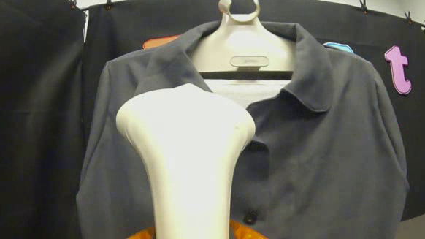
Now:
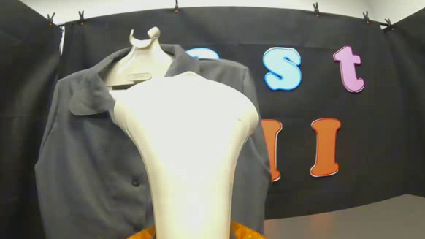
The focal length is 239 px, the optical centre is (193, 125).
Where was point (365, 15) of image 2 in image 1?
[407, 16]
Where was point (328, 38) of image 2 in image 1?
[378, 36]
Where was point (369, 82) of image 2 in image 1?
[415, 85]
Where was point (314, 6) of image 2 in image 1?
[361, 3]
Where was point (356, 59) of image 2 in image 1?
[404, 60]
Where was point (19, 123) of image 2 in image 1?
[37, 118]
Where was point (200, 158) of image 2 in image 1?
moved
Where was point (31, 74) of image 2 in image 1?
[51, 62]
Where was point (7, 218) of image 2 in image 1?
[23, 232]
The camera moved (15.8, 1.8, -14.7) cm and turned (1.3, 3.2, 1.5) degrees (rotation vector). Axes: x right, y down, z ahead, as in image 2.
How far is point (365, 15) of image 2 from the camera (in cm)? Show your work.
Match in image 1: (407, 16)
Lens distortion: too large to triangulate
Depth ≈ 116.0 cm
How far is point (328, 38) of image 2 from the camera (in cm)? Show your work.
Match in image 1: (378, 36)
Lens distortion: too large to triangulate
Depth ≈ 115.5 cm
